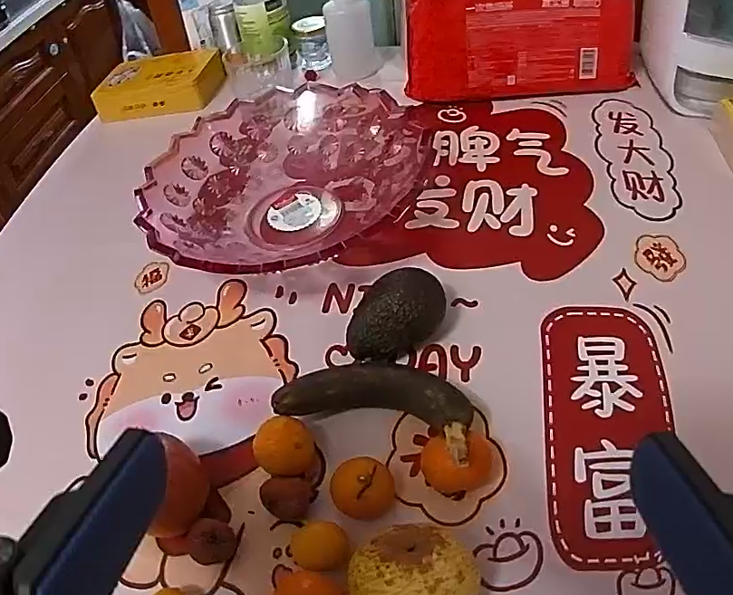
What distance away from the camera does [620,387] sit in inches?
14.63

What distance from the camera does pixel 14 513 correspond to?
35.7 cm

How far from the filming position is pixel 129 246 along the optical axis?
0.537 m

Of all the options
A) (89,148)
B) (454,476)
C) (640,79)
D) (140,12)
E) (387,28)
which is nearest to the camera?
(454,476)

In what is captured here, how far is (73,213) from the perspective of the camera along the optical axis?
0.592 meters

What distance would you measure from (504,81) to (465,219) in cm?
22.0

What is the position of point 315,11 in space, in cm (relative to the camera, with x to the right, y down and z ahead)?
(-8.0, -42.0, 73.7)

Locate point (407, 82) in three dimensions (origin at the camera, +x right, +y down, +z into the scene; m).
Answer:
(0.049, -0.265, 0.648)

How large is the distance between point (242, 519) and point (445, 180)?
368mm

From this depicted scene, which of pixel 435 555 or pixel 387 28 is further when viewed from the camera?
pixel 387 28

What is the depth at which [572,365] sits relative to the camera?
15.34 inches

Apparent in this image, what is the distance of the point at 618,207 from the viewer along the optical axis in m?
0.487

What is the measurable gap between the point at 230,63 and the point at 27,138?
1.058 m

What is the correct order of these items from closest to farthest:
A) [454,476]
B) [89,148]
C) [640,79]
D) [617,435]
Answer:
[454,476]
[617,435]
[640,79]
[89,148]

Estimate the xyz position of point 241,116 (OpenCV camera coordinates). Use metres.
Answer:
(-0.136, -0.193, 0.564)

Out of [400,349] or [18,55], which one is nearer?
[400,349]

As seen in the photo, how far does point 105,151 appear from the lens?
67.1 centimetres

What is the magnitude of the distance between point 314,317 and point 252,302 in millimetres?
60

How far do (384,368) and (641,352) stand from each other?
198 millimetres

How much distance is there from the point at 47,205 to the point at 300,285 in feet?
1.283

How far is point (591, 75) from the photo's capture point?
598mm

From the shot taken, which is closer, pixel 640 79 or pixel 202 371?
pixel 202 371

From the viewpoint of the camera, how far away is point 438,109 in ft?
2.063
